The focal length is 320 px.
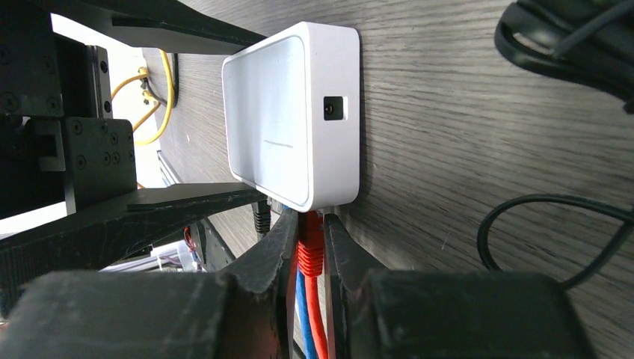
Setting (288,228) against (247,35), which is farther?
(247,35)

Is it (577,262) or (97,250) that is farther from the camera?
(97,250)

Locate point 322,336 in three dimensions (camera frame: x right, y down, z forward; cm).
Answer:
(0.2, 7.6, 15.7)

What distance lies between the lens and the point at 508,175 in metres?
0.085

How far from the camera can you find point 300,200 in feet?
0.419

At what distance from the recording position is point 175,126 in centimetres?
49.6

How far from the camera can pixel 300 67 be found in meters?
0.114

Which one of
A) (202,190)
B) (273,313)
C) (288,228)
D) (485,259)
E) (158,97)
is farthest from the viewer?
(158,97)

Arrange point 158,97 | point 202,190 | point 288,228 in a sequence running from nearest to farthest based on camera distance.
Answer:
point 288,228, point 202,190, point 158,97

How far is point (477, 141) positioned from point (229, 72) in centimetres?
13.5

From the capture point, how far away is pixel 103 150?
0.152 meters

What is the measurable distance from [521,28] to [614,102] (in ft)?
0.081

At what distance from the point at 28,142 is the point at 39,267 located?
0.058 metres

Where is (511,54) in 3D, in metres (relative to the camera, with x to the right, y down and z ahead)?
(0.039, -0.025, 0.065)

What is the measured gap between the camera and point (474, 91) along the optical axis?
0.287 ft

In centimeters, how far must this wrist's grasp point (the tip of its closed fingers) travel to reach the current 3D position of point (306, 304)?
4.5

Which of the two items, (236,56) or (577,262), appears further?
(236,56)

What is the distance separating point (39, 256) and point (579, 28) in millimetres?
145

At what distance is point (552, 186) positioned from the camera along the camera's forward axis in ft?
0.251

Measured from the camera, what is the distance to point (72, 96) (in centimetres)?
15.5

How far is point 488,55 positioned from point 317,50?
53mm

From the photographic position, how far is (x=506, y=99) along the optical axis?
0.081 meters

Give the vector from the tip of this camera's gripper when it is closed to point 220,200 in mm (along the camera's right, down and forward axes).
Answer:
(-44, -7, 5)

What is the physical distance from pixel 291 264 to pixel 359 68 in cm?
7.7

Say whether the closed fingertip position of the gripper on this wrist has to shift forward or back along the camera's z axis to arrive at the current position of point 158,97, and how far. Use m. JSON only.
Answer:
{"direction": "forward", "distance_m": 0.395}

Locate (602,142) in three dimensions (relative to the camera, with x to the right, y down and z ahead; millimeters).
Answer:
(59, -8, 67)

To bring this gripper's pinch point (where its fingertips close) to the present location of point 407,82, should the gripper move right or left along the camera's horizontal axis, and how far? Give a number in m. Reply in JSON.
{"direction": "right", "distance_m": 0.032}
